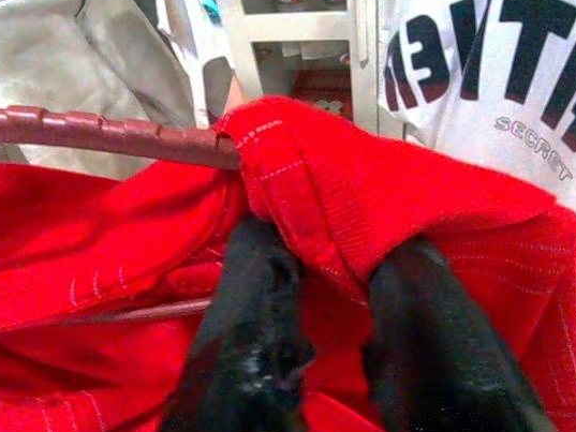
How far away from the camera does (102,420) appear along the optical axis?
149 mm

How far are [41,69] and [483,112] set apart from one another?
0.470 m

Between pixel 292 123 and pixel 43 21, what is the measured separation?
1.592ft

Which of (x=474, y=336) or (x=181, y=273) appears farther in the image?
(x=181, y=273)

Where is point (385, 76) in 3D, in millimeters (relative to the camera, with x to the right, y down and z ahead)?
(123, -176, 537)

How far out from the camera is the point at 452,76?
0.474 m

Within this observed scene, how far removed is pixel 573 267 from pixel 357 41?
92.8 cm

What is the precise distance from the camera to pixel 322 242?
7.4cm

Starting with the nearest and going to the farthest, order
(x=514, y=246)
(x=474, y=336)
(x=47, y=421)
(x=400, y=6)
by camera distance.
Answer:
(x=474, y=336)
(x=514, y=246)
(x=47, y=421)
(x=400, y=6)

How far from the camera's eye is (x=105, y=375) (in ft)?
0.508

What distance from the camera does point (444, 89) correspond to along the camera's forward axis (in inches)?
19.16

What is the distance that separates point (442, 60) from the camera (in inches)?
18.40

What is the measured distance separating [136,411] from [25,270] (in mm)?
67

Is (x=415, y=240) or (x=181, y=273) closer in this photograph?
(x=415, y=240)

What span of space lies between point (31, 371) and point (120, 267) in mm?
74

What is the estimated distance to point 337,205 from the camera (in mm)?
73

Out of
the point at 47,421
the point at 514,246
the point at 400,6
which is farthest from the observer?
the point at 400,6

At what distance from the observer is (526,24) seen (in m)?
0.376

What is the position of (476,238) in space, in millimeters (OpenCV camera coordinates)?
(41, 5, 92)

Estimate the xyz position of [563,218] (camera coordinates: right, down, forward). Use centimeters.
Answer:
(5.8, 0.0, 8.9)

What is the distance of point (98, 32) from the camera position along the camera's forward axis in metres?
0.532

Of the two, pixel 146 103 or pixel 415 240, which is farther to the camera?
pixel 146 103
